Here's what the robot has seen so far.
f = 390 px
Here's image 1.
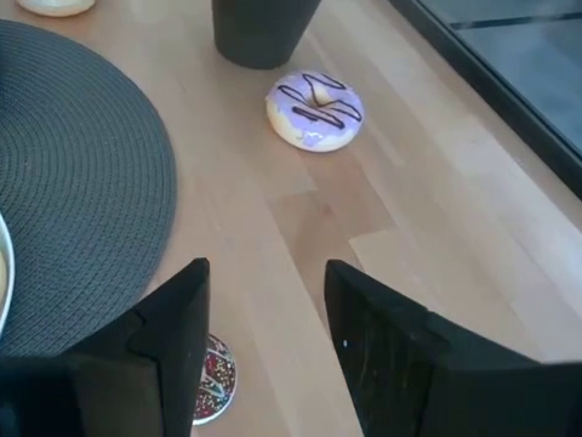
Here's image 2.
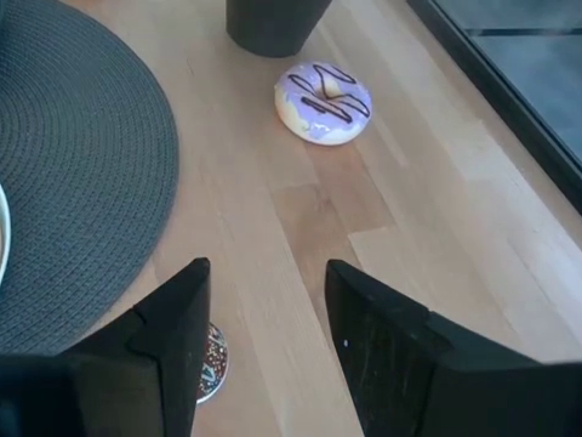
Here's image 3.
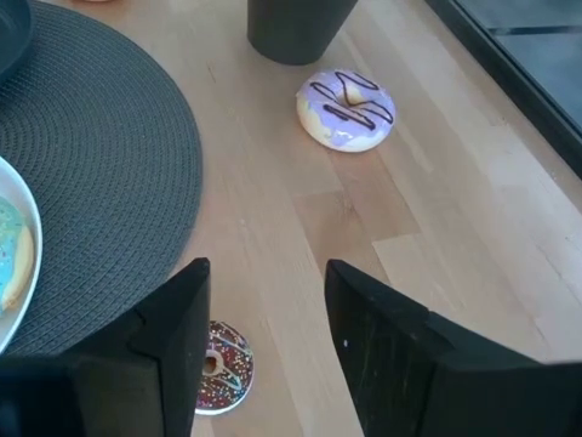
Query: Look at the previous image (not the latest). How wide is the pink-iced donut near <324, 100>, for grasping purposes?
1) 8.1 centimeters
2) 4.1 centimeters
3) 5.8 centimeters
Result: 1)
